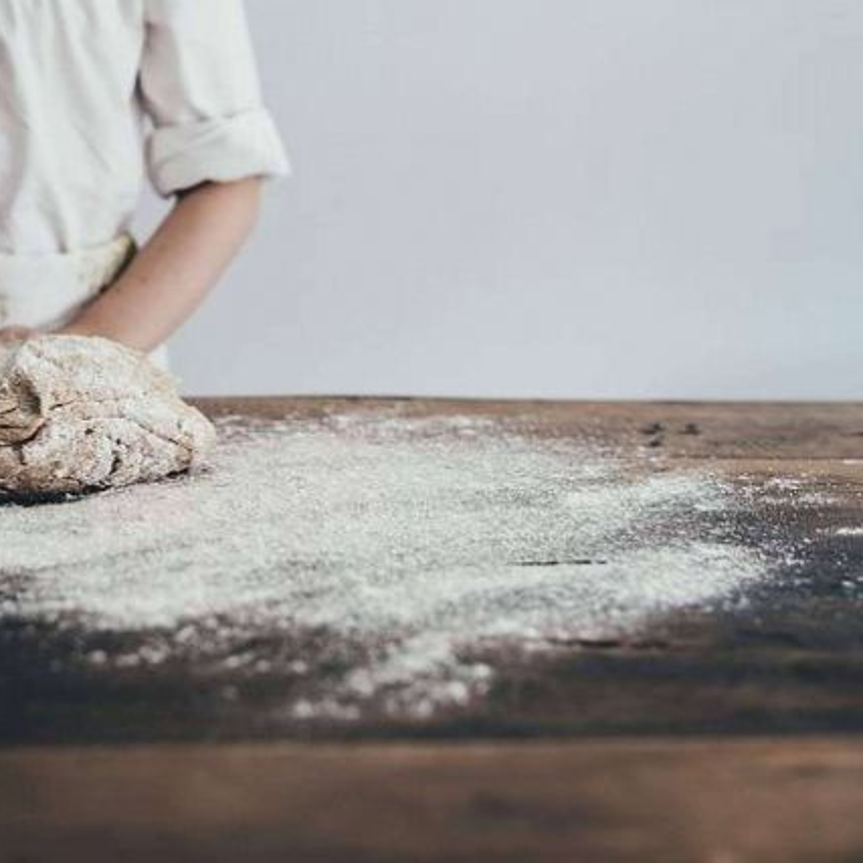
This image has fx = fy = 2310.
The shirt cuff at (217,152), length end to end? approx. 0.13 m
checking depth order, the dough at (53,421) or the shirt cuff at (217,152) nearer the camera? the dough
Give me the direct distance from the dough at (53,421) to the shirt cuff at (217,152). approx. 0.58 m
